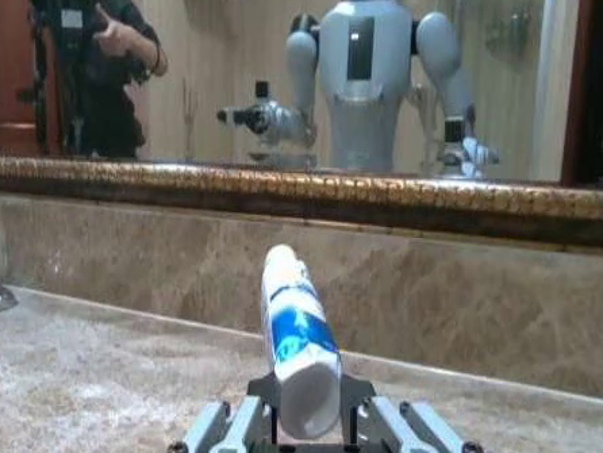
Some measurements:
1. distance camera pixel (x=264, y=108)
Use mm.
Somewhere near 1279mm.
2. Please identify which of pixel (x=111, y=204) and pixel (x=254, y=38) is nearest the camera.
Pixel (x=111, y=204), it seems.
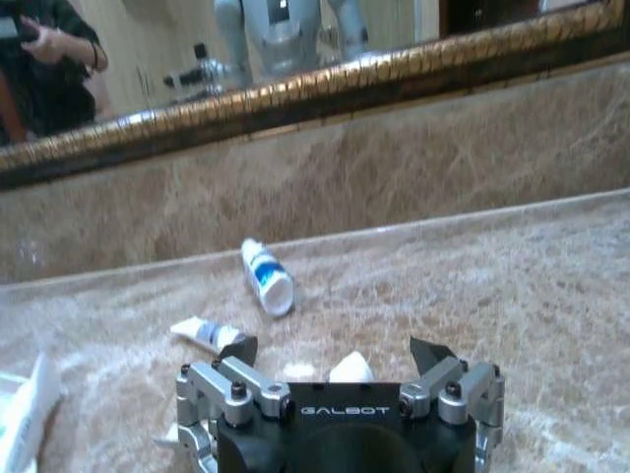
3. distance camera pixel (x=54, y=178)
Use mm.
Somewhere near 516mm.
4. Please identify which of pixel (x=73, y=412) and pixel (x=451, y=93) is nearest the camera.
Pixel (x=73, y=412), it seems.
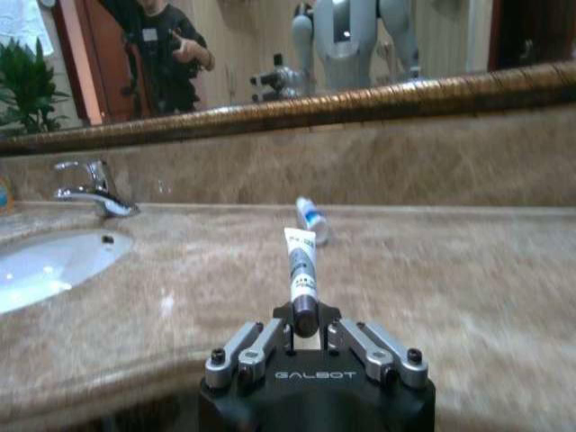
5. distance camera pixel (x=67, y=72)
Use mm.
Somewhere near 1658mm.
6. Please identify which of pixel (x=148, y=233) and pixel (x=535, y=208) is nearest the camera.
Pixel (x=535, y=208), it seems.
